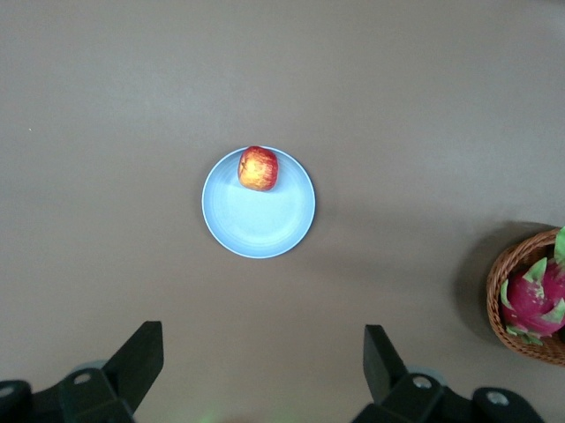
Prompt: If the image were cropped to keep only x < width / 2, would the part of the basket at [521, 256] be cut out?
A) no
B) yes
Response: B

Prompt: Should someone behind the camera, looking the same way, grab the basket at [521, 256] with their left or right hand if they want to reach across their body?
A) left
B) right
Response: A

